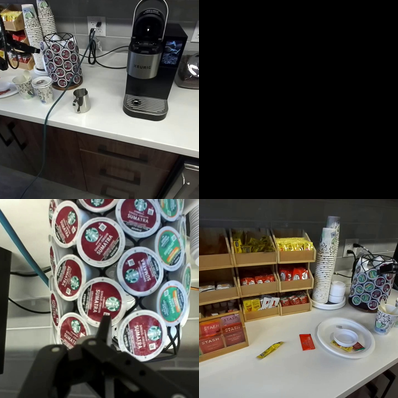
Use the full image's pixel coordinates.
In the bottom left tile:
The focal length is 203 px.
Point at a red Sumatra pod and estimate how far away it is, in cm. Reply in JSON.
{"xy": [143, 336], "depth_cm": 19.5}
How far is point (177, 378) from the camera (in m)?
0.090
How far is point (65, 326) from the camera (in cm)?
22.2
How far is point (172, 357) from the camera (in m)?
0.242
